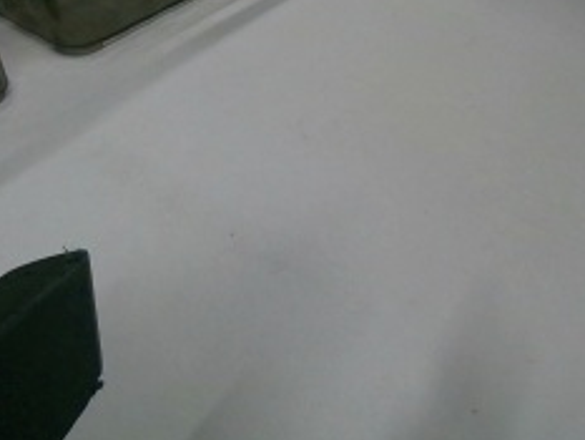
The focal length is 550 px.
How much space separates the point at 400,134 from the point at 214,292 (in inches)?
3.79

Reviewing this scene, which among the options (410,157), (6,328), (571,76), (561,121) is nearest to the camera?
(6,328)

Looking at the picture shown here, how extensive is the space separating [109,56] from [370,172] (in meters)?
0.112

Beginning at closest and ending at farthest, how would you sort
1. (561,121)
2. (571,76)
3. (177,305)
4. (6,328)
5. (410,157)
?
(6,328)
(177,305)
(410,157)
(561,121)
(571,76)

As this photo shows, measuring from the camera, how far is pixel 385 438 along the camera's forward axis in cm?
12.7

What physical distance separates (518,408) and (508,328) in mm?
24

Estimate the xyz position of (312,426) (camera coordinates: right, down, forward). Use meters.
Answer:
(0.005, 0.049, 0.127)

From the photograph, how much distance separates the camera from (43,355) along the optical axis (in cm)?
7.0

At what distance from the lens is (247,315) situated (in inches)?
5.72

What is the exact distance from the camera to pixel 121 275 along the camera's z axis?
0.150m

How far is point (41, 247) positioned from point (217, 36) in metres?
0.123

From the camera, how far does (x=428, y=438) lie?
128 mm

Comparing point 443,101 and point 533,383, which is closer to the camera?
point 533,383

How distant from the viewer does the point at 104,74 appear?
8.17 inches

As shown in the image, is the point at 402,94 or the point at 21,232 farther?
the point at 402,94

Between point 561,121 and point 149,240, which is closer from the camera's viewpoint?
point 149,240

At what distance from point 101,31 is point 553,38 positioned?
21.0 cm

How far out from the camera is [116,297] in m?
0.145

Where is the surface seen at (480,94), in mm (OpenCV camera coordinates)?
(79, -53, 227)

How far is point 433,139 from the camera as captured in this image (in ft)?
0.666

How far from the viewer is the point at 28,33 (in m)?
0.218

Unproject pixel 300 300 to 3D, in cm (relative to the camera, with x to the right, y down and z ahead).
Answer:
(0.2, 2.2, 15.0)

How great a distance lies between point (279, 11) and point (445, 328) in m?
0.170
